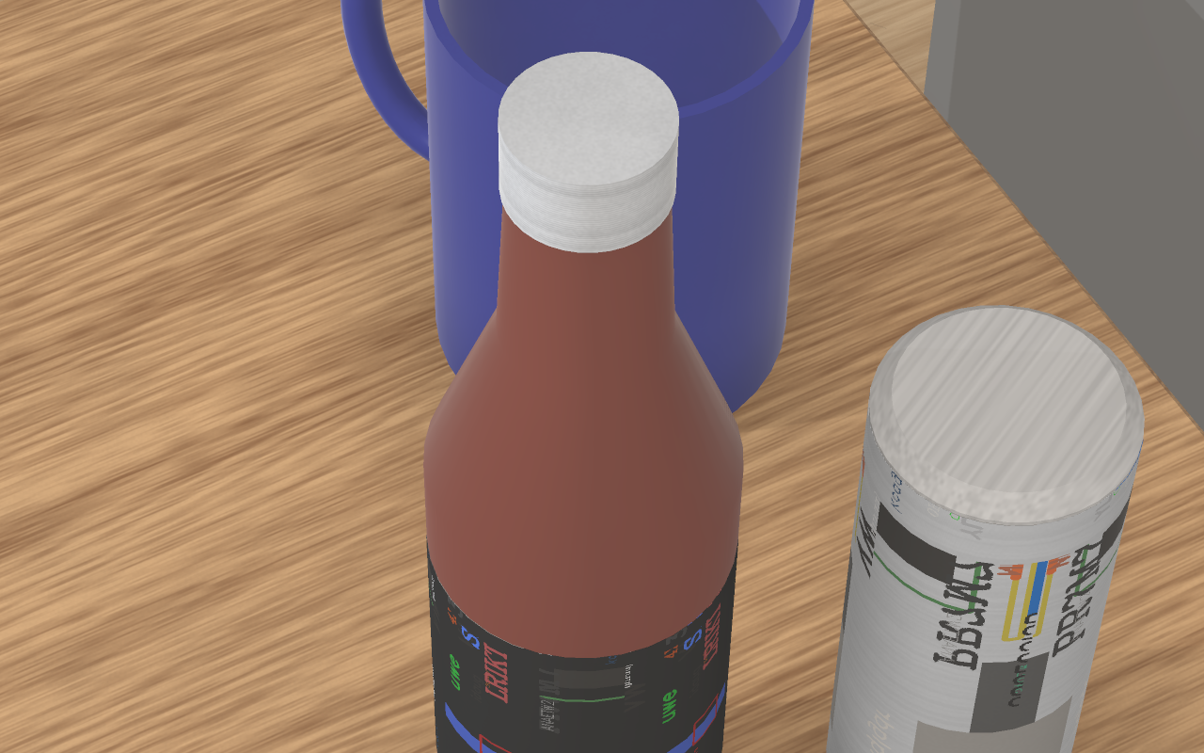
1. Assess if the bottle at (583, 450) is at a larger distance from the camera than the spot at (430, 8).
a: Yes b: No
b
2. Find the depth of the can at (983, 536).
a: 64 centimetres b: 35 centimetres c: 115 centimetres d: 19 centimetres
a
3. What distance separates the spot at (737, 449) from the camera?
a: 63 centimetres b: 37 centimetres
a
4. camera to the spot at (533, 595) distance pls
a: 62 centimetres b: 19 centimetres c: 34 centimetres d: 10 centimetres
a
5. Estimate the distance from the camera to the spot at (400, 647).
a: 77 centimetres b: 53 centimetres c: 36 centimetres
a
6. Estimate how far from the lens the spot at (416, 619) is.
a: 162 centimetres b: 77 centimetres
b
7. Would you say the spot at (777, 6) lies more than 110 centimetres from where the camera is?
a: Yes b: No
b
